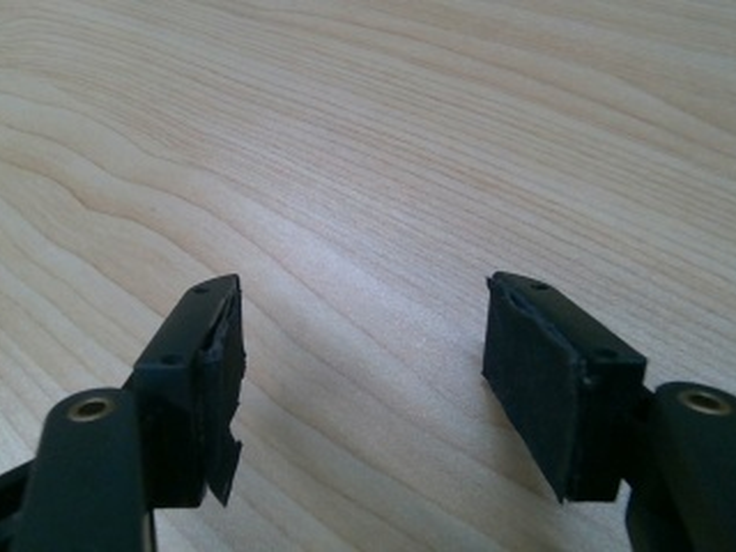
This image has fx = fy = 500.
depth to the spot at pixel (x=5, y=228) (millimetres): 155
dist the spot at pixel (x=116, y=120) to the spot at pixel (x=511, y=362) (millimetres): 167
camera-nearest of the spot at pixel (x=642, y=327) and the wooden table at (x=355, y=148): spot at pixel (x=642, y=327)
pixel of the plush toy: not visible
